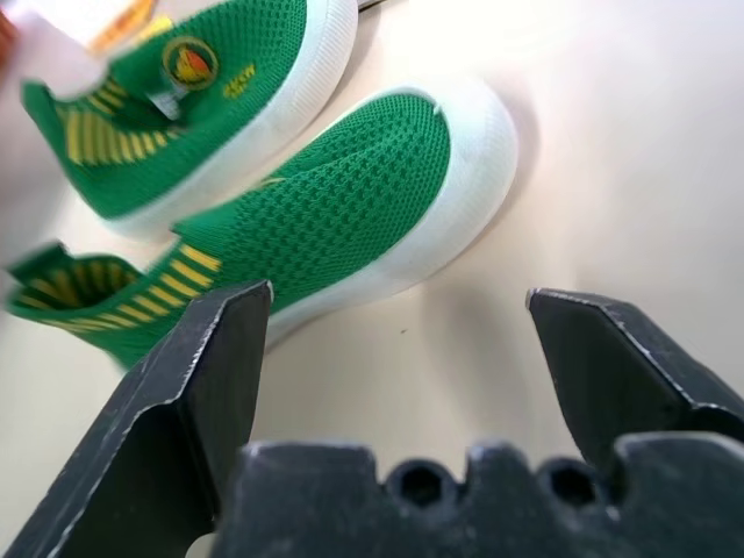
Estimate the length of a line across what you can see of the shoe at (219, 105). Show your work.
Real span: about 13.0 cm
Endpoints: (63, 170), (351, 52)
Apparent span = sqrt((351 - 63)^2 + (170 - 52)^2) = 311 px
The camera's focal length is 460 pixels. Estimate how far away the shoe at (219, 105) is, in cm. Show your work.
Distance = focal length * real span / apparent span = 460 * 13.0 / 311 = 19.2 cm
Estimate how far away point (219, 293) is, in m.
0.081
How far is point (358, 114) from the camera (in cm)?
15.6
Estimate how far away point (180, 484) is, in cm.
6.3
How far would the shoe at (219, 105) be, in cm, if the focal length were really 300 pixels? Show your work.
Distance = focal length * real span / apparent span = 300 * 13.0 / 311 = 12.5 cm
